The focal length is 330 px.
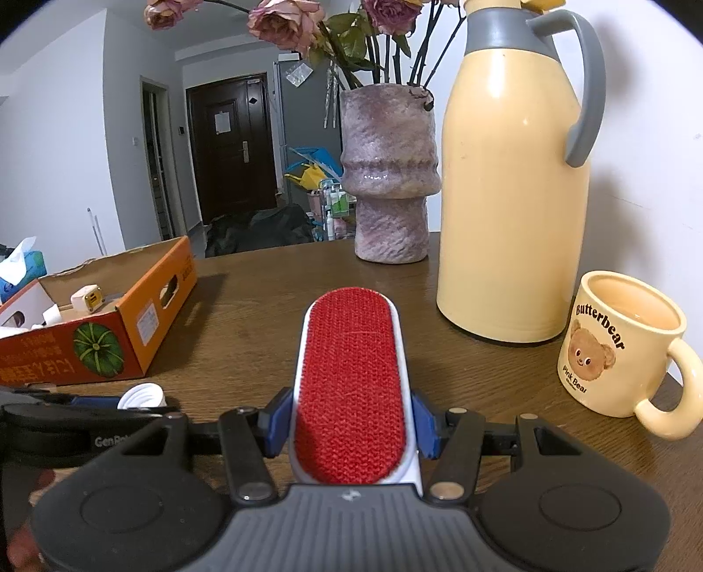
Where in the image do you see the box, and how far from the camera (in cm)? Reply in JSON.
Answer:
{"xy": [106, 326], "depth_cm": 21.6}

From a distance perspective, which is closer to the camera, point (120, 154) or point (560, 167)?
point (560, 167)

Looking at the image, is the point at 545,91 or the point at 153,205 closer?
the point at 545,91

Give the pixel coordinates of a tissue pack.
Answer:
(20, 264)

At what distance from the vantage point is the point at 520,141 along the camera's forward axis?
0.620 feet

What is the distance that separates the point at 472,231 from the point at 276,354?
195mm

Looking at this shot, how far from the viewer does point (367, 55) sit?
1.019ft

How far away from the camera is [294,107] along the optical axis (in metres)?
2.393

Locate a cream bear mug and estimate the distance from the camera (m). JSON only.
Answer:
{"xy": [615, 348], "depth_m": 0.159}

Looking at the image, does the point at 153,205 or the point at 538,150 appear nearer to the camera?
the point at 538,150

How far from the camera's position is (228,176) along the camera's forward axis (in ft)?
13.372

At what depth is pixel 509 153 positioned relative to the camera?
0.198 metres

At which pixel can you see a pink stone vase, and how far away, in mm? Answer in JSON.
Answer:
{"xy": [389, 176], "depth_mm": 369}

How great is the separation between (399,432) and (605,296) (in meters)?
0.221

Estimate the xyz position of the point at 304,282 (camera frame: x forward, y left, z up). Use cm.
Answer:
(40.7, 6.1, 4.5)

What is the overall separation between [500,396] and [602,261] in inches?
11.09

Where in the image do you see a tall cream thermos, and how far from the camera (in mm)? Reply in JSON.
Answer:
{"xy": [510, 176], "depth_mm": 206}

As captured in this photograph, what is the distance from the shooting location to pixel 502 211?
22.2 cm

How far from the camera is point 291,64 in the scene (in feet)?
7.125

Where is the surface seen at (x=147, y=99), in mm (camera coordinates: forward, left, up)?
(2487, 2292, 2430)

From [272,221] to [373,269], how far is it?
1.146m

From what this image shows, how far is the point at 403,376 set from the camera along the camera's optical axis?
13.7cm
